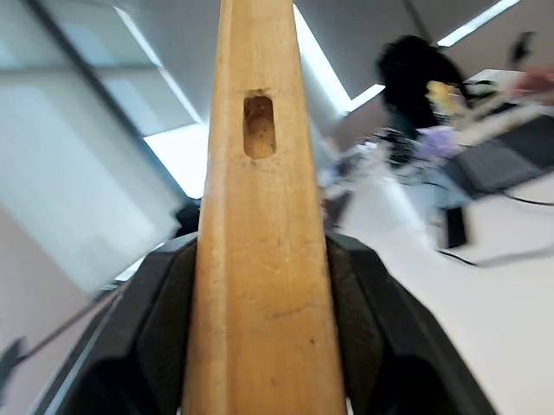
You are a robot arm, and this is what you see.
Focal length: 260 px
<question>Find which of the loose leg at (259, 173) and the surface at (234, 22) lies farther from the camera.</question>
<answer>The surface at (234, 22)</answer>
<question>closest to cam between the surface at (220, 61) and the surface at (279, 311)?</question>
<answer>The surface at (279, 311)</answer>
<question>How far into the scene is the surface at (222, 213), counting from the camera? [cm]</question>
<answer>Approximately 8 cm</answer>
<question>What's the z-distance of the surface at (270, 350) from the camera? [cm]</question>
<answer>Approximately 7 cm</answer>
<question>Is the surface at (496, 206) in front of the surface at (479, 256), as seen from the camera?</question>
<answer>No</answer>
